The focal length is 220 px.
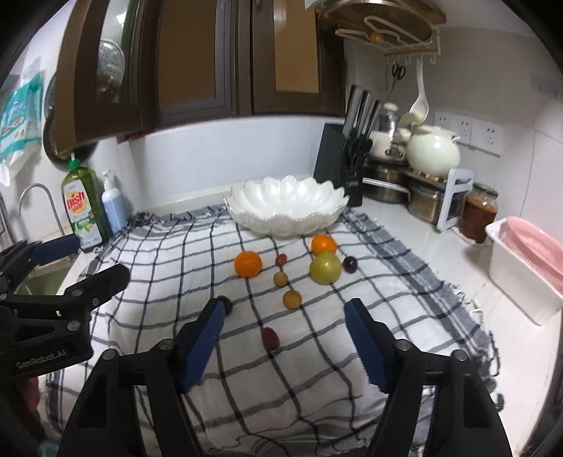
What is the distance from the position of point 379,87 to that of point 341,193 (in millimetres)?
514

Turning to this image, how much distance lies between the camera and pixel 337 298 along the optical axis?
29.5cm

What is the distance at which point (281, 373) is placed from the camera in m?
0.200

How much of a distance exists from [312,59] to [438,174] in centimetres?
58.3

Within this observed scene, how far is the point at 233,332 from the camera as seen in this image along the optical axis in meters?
0.249

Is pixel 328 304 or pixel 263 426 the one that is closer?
pixel 263 426

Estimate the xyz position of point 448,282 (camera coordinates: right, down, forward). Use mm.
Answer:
(288, 72, 298)

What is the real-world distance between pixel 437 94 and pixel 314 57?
0.448m

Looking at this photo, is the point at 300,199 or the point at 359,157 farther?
the point at 300,199

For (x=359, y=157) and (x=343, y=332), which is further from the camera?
(x=359, y=157)

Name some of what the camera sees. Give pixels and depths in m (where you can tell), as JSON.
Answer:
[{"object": "checked cloth", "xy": [317, 355], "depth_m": 0.218}, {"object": "cream teapot", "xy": [434, 149], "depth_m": 0.395}, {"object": "dish soap bottle", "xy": [81, 211]}, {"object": "empty white scalloped bowl", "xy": [286, 205], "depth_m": 0.576}, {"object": "knife block", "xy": [343, 175], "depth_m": 0.538}, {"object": "blue pump bottle", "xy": [113, 207], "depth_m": 0.432}]

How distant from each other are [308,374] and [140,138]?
638 mm

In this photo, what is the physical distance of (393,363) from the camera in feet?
0.211

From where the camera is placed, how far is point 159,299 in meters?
0.292

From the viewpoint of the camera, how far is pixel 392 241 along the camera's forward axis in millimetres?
418

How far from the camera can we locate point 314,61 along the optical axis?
576 millimetres

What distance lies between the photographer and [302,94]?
24.09 inches

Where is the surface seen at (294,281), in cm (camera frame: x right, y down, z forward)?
(1.5, 6.1, 33.3)
